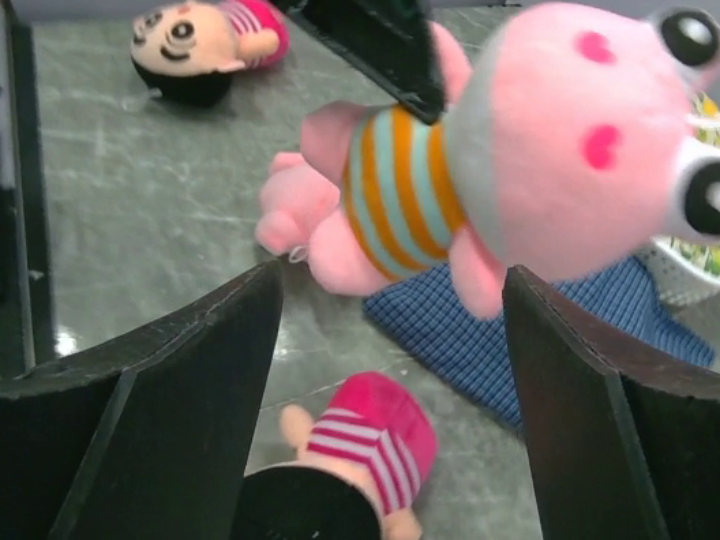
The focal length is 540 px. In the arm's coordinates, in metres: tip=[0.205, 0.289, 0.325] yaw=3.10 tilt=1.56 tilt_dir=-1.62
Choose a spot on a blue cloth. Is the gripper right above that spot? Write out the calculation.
Blue cloth: at (420, 311)
Spot straight below the gripper: (316, 478)
Offset right in the image ≈ 0.078 m
Offset up in the image ≈ 0.148 m
Image right, in the arm's axes = (cos(yaw), sin(yaw)) = (cos(3.10), sin(3.10)) = (-0.999, 0.042)
Image up, in the arm's axes = (-sin(yaw), cos(yaw)) = (-0.042, -0.999)
Move = offset right * image right + offset up * image up = 0.078 * (-0.999, 0.042) + 0.148 * (-0.042, -0.999) = (-0.084, -0.145) m
Target = tip + move = (0.205, 0.289) + (-0.084, -0.145) = (0.121, 0.144) m
Length of the move = sqrt((-0.084)^2 + (-0.145)^2) = 0.168 m
Lined up (within 0.02 m)? 0.168 >= 0.02, so no
